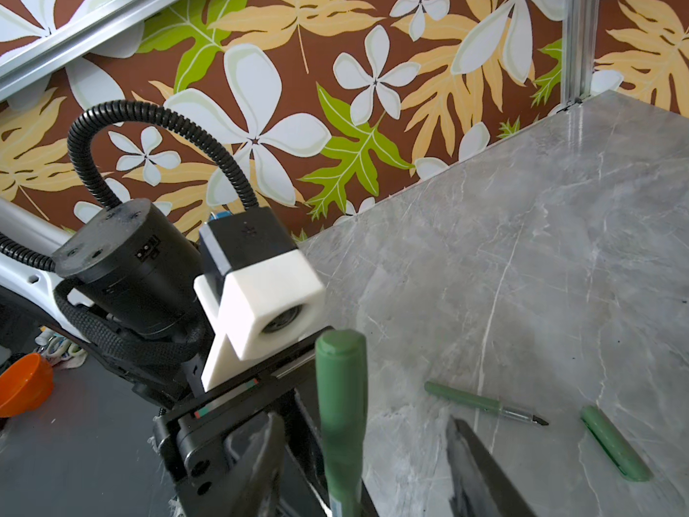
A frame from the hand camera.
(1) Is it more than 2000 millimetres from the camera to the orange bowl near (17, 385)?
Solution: No.
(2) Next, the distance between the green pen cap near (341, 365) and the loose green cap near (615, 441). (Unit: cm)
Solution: The distance is about 32.2 centimetres.
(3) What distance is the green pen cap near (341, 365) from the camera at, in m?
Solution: It's roughly 0.076 metres from the lens.
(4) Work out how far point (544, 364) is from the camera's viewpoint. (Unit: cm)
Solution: I'd estimate 33.5 centimetres.
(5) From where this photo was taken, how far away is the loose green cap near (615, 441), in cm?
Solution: I'd say 26.7 centimetres.
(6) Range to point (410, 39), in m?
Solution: Estimated at 0.531 metres.
